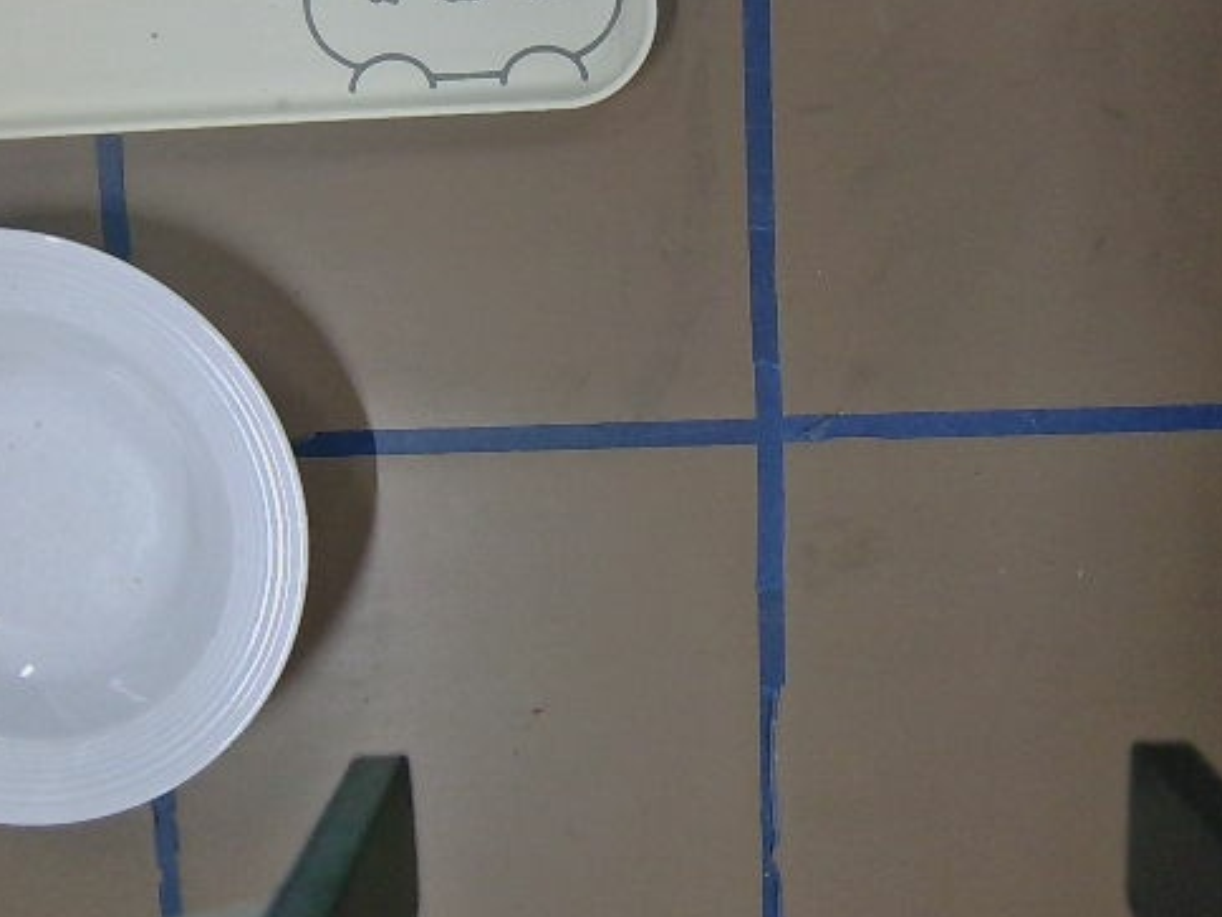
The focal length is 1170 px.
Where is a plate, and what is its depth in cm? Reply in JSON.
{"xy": [84, 516], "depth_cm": 44.7}
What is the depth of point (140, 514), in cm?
44.7
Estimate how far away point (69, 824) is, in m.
0.441
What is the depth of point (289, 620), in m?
0.429
